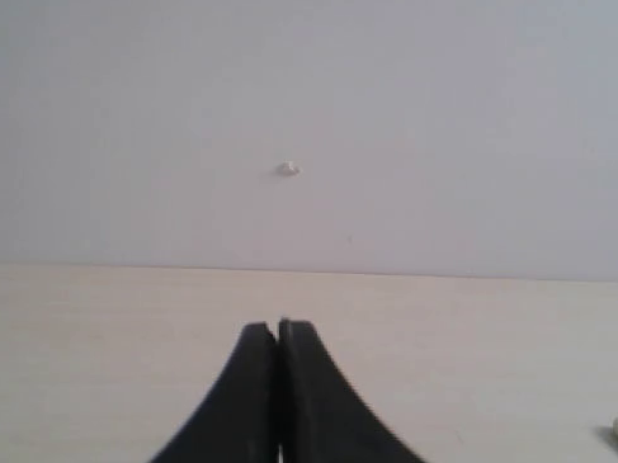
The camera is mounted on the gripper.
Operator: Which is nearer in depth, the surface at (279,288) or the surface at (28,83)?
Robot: surface at (28,83)
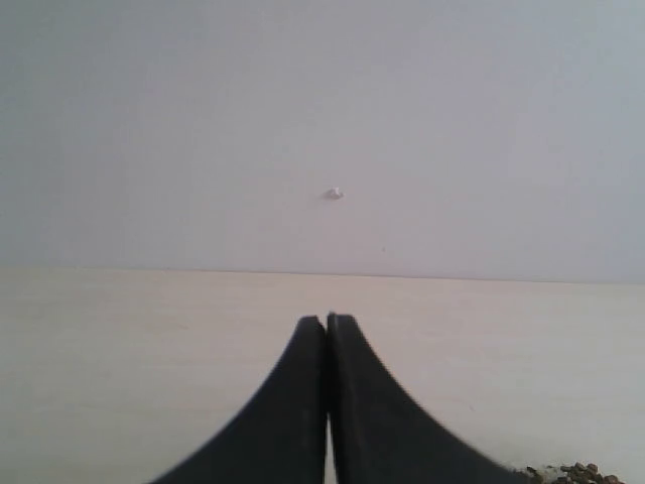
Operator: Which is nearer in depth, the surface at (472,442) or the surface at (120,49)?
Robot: surface at (472,442)
